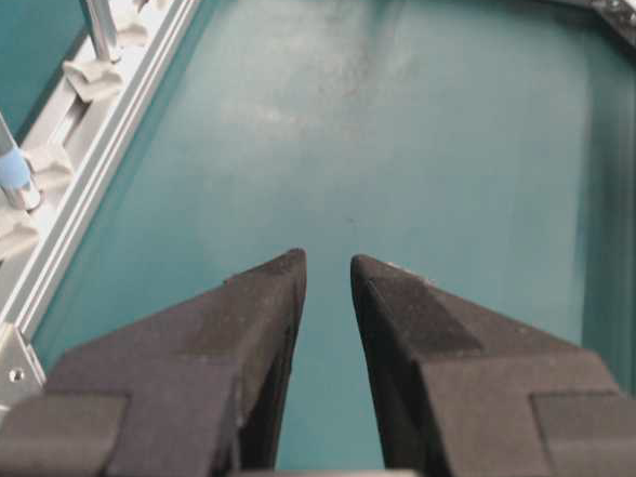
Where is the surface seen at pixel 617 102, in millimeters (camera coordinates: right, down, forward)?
(154, -70, 355)

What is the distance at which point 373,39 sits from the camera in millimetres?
366

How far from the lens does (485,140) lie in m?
0.335

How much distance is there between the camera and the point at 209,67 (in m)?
0.348

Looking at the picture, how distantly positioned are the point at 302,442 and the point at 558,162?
0.599ft

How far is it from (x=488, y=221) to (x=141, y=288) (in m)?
0.155

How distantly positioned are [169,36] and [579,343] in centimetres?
23.8

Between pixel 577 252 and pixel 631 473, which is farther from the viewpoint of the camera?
pixel 577 252

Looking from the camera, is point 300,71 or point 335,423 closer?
point 335,423

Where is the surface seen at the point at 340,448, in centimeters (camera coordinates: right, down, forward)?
(0.8, 7.7, 25.4)

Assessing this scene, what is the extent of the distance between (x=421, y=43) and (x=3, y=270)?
236 millimetres

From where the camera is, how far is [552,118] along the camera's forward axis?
0.346 meters

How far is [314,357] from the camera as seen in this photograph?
27.1 centimetres

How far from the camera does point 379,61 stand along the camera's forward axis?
35.8 centimetres

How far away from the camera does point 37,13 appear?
1.179 feet

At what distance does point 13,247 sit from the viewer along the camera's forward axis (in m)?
0.254

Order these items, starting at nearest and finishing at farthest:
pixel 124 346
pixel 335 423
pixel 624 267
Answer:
pixel 124 346, pixel 335 423, pixel 624 267

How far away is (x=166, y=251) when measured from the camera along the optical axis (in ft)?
0.955

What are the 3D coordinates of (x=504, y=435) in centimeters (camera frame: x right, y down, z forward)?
(1.8, 1.9, 6.8)

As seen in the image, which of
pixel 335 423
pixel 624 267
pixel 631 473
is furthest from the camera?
pixel 624 267

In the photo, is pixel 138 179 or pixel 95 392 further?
pixel 138 179

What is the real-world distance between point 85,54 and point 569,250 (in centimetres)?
23.2

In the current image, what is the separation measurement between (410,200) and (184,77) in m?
0.129
